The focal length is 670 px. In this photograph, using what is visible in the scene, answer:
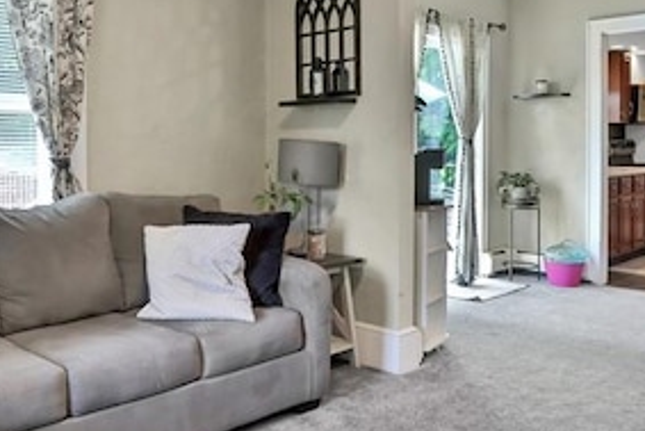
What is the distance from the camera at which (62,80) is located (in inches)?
126

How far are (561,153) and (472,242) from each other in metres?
1.25

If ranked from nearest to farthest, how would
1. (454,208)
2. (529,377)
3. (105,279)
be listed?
(105,279) < (529,377) < (454,208)

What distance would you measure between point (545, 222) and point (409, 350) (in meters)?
3.41

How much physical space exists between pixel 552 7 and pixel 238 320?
5.04 meters

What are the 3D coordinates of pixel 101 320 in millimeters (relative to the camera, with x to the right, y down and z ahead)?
(-990, 464, 2918)

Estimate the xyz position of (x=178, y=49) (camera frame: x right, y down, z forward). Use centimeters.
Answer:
(-85, -98, 383)

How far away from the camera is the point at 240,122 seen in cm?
426

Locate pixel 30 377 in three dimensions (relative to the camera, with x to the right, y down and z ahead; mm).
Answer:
(-1005, 555, 2228)

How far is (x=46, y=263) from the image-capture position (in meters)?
2.85

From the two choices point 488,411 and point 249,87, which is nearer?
point 488,411

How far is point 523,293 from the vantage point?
608 cm

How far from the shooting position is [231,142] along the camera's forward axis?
13.8ft

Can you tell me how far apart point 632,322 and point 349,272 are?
2315 millimetres

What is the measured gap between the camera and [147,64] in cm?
367

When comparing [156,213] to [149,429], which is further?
[156,213]

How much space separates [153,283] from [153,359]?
0.53 metres

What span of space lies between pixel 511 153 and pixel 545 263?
46.1 inches

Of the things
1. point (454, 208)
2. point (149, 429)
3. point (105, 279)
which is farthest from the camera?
point (454, 208)

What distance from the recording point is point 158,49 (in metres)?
3.72

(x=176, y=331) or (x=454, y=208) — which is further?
(x=454, y=208)

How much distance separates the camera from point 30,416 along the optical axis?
2.21 m

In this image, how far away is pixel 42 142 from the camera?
10.6ft
